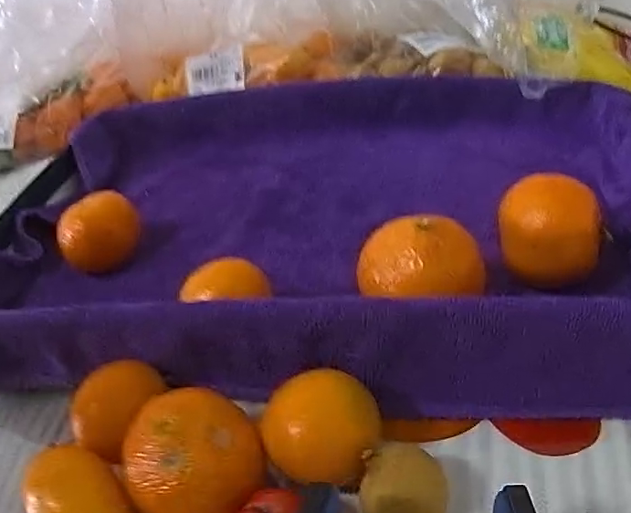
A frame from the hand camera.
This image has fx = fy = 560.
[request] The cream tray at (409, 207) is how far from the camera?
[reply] I can't find the cream tray in this picture.
[request] Find the tray and give the pixel.
[reply] (36, 203)
